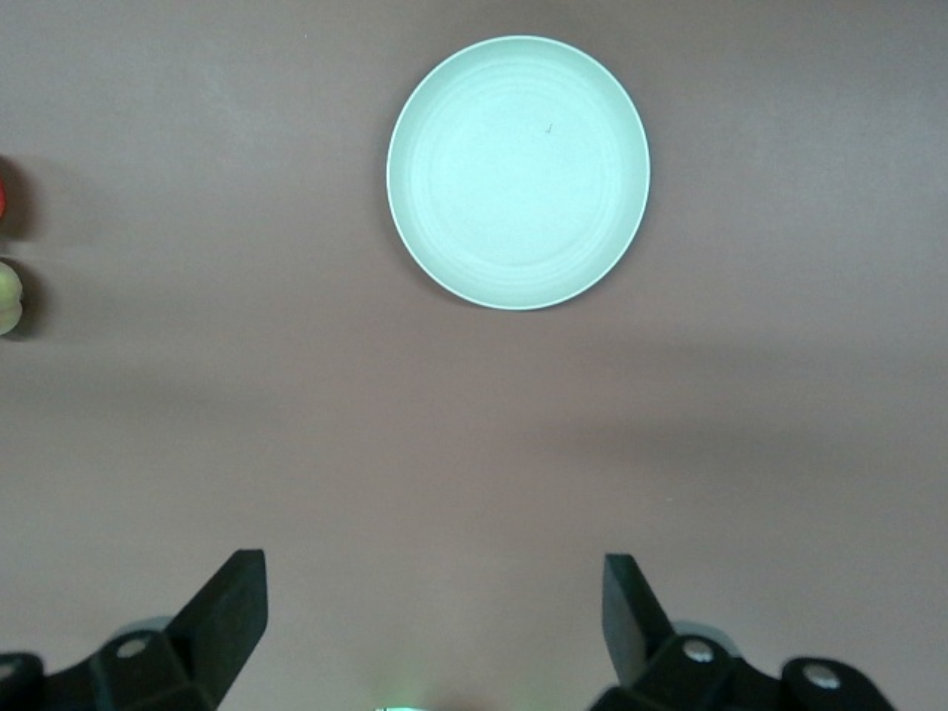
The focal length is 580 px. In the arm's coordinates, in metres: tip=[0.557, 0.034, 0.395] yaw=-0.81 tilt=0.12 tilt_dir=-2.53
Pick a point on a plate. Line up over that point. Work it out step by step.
Plate: at (519, 177)
Going straight down, the gripper lands at: (469, 325)
Error right in the picture: about 0.046 m
Error up in the picture: about 0.134 m
Picture right, in the arm's axes = (cos(yaw), sin(yaw)) = (cos(-0.81), sin(-0.81)) = (0.689, -0.724)
Picture up, in the arm's axes = (-sin(yaw), cos(yaw)) = (0.724, 0.689)
Move = error right * picture right + error up * picture up = 0.046 * (0.689, -0.724) + 0.134 * (0.724, 0.689) = (0.129, 0.059) m
Goal = tip + move = (0.557, 0.034) + (0.129, 0.059) = (0.686, 0.093) m
Length of the move = sqrt(0.129^2 + 0.059^2) = 0.142 m
Lined up before the move (within 0.02 m)? 0.142 >= 0.02, so no
